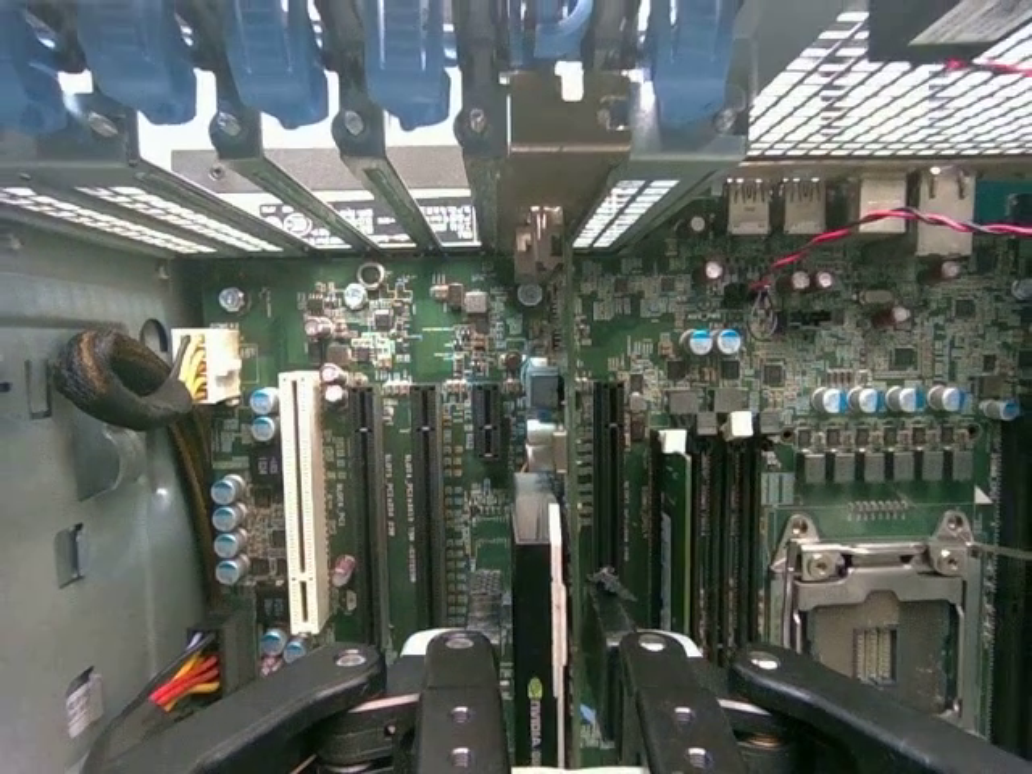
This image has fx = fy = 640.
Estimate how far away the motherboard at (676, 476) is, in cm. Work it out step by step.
Real span ≈ 27.2 cm
Opposite edges: (213, 514), (1000, 451)
Apparent span = sqrt((1000 - 213)^2 + (514 - 451)^2) = 790 px
Depth = focal length * real span / apparent span = 640 * 27.2 / 790 = 22.0 cm
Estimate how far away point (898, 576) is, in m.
0.22
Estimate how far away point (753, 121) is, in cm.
14.7
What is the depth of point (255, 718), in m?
0.08
